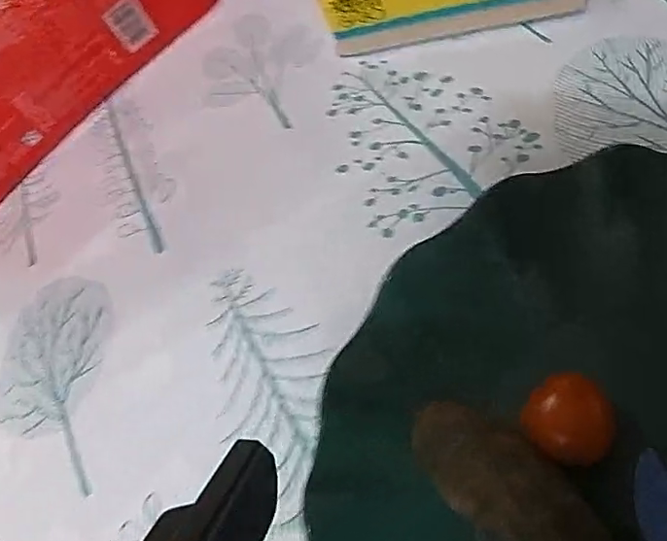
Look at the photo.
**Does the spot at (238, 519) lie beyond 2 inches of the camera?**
Yes.

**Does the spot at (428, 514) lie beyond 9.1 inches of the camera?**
No.

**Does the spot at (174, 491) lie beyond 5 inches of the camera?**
Yes.

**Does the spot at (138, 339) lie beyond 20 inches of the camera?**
No.

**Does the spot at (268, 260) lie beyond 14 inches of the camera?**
No.

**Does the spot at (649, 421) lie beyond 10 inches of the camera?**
No.

